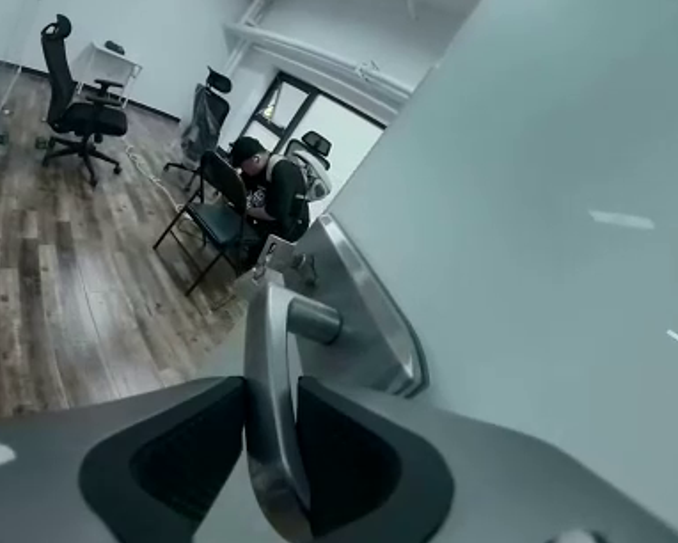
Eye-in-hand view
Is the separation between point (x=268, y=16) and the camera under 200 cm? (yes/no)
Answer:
No
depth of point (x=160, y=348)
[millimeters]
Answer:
Roughly 1097 mm
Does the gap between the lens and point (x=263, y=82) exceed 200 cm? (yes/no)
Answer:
Yes
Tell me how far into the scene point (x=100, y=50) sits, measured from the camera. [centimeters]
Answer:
Roughly 204.7 cm
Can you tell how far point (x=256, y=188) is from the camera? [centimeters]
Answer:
Roughly 165.1 cm
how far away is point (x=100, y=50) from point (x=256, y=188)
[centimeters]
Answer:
Roughly 373.2 cm
